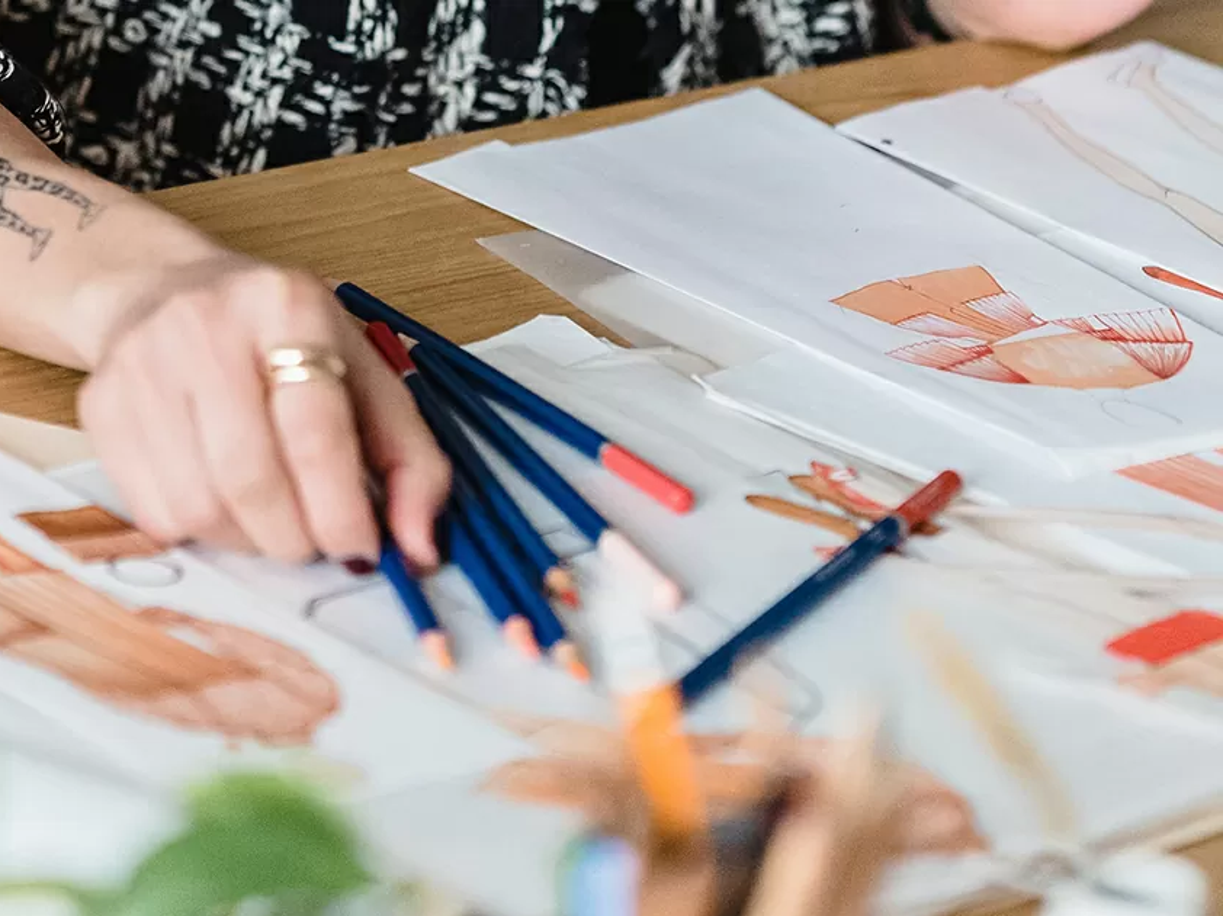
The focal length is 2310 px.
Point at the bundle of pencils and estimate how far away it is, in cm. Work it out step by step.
Position in the image: (488, 500)
Edge pixels: (352, 285), (587, 677)
Size in the image = √((587 − 352)² + (677 − 285)²) = 457 px
Real size ≈ 14.6 cm
Distance = focal length × real size / size in the image = 2310 × 14.6 / 457 = 73.8 cm
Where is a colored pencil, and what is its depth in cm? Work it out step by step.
Position in the image: (529, 402)
Edge pixels: (340, 286), (692, 507)
Size in the image = √((692 − 340)² + (507 − 286)²) = 416 px
Real size ≈ 14.0 cm
Distance = focal length × real size / size in the image = 2310 × 14.0 / 416 = 77.7 cm
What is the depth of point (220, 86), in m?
1.11
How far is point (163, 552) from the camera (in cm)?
71.6
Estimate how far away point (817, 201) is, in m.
0.96
